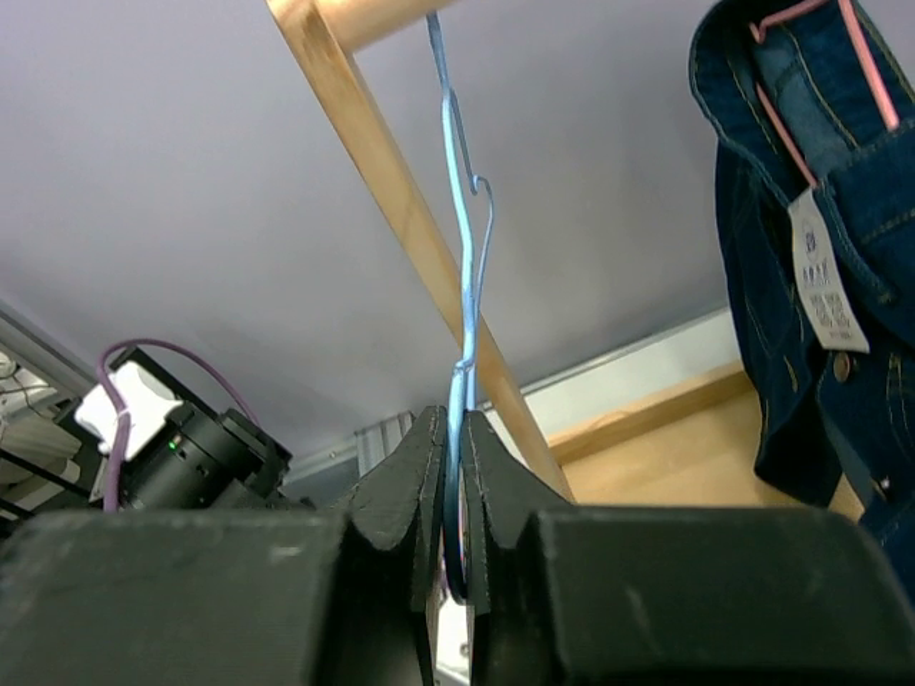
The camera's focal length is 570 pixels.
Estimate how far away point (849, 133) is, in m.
0.31
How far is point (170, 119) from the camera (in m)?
0.50
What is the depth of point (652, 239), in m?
0.70
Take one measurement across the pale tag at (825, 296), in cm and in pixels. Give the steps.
Real size ≈ 8.8 cm
Edge pixels: (794, 202), (844, 351)
Size in the image = √((844 - 794)² + (351 - 202)²) = 157 px
